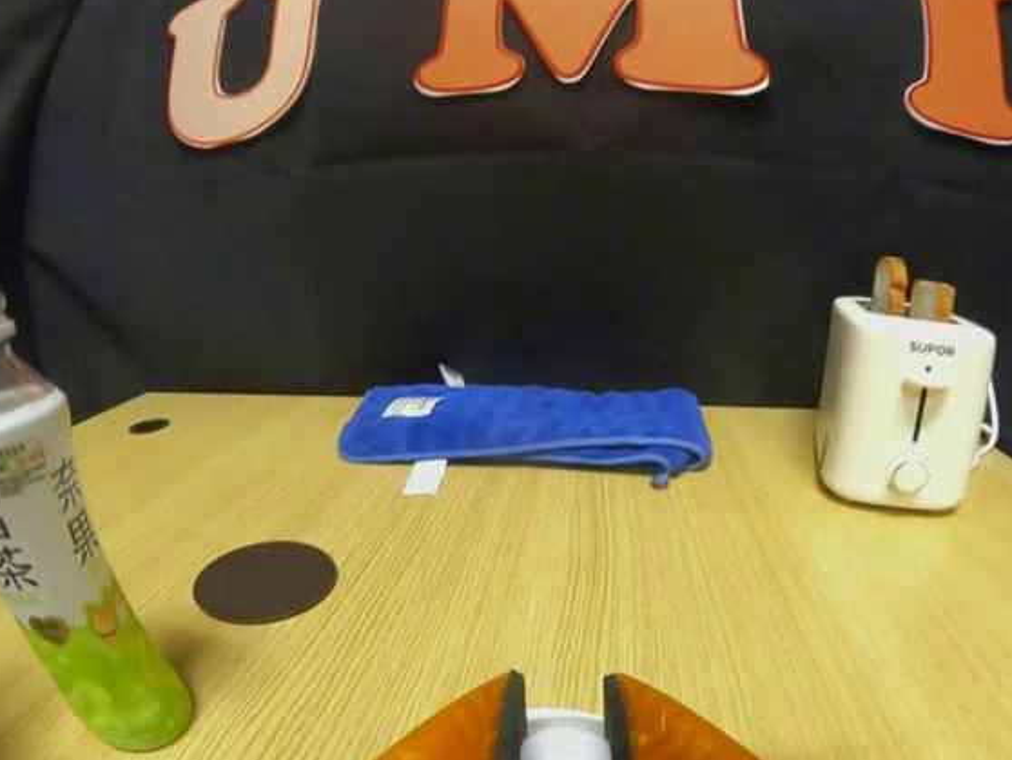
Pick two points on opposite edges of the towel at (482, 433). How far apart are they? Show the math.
Actual size ≈ 36.7 cm
Endpoints: (343, 431), (708, 438)
Size in the image = √((708 - 343)² + (438 - 431)²) = 365 px
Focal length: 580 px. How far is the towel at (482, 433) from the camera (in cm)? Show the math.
Depth = focal length × actual size / size in the image = 580 × 36.7 / 365 = 58.3 cm
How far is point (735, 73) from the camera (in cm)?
50.8
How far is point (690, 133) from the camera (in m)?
0.551
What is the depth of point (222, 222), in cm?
63.9
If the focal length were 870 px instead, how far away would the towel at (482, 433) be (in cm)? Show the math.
Depth = focal length × actual size / size in the image = 870 × 36.7 / 365 = 87.5 cm
